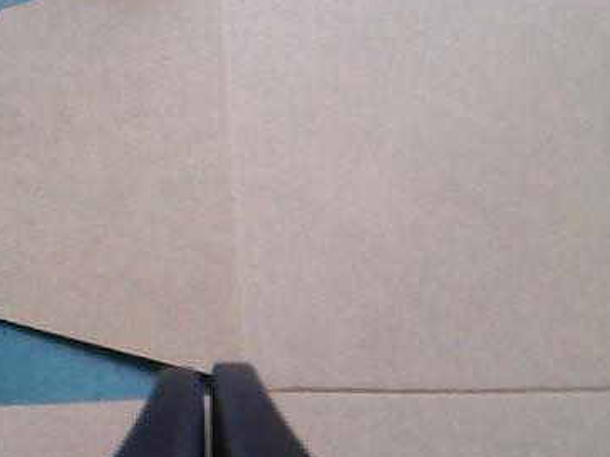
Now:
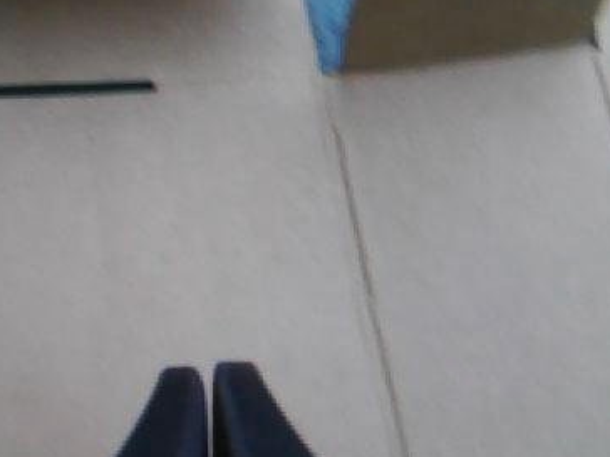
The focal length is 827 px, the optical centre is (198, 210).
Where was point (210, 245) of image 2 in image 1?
[42, 15]
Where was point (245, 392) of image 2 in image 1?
on the gripper
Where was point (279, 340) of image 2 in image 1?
[111, 70]
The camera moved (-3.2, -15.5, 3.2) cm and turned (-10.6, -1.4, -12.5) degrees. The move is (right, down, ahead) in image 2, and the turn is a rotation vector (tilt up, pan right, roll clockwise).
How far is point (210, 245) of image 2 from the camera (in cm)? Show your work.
Match in image 1: (42, 15)
Lens distortion: small
Corrected for the turn = (42, 15) rotated by (10.6, 1.4, 12.5) degrees = (119, -183)
Parallax in y = -183 - 245 = -428 px
Pixels from centre = -183 - 210 = -393 px
Depth = (focal length × move down - pixels from centre × move ahead) / parallax = (827 × (-15.5) - (-393) × 3.2) / (-428) = (-12818.5 - (-1257.6)) / (-428) = -11560.9 / (-428) = 27.0 cm
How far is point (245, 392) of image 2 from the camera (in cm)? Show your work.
Match in image 1: it moves with the camera, so can't triangulate
Depth by eye ≈ 10.6 cm
